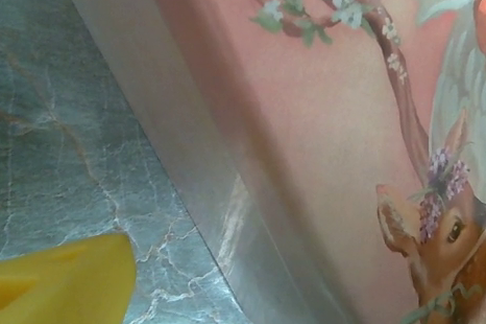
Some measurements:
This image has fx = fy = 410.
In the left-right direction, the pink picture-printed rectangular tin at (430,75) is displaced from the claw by 2.3 centimeters right.
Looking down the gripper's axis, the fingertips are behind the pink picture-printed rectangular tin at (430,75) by 0.7 centimeters.
